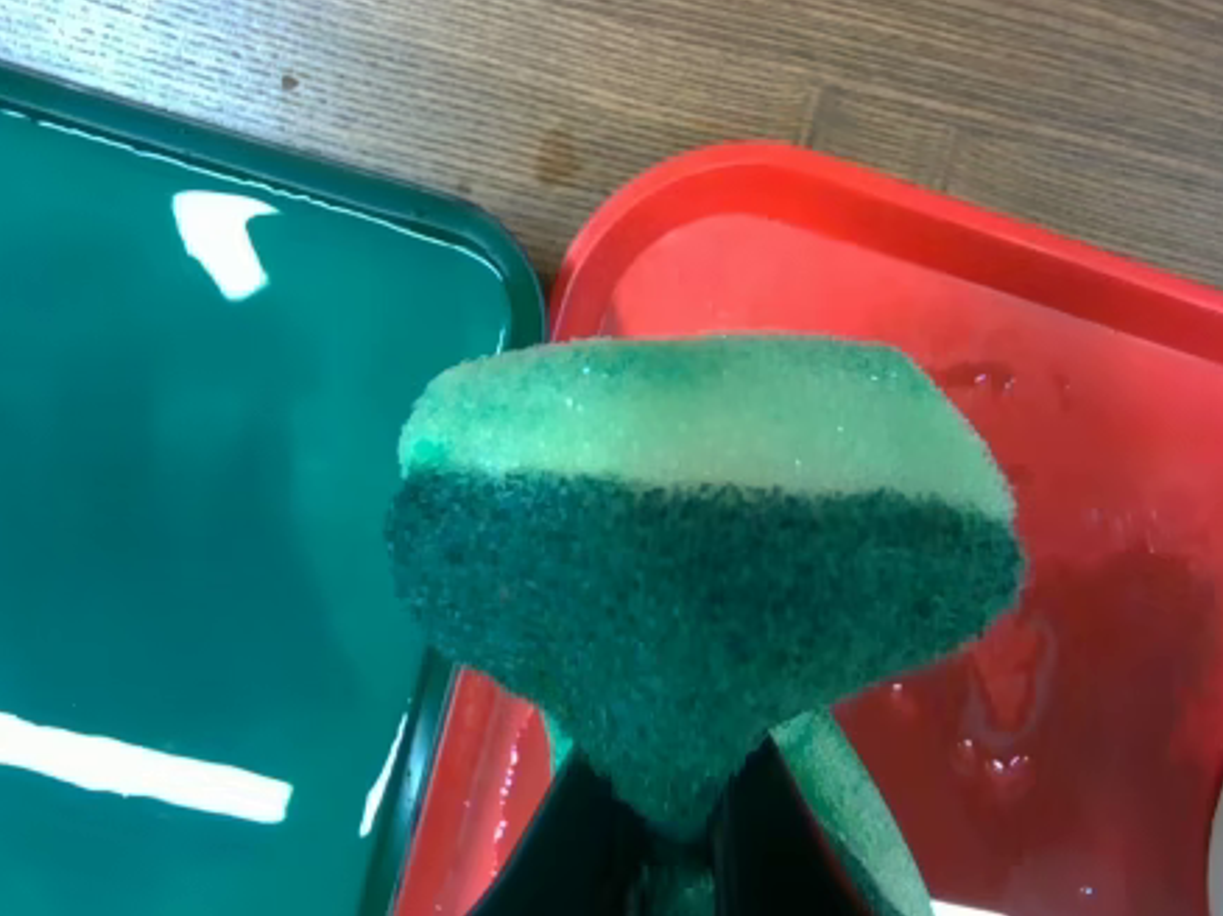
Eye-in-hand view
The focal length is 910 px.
Prompt: Depth to the dark green tray seen at 99,411, please. (Unit: inches) Roughly is fine. Spell it out.
Response: eight inches

Prompt: check: width of the sponge seen at 699,532 < 0.85 inches?
Response: no

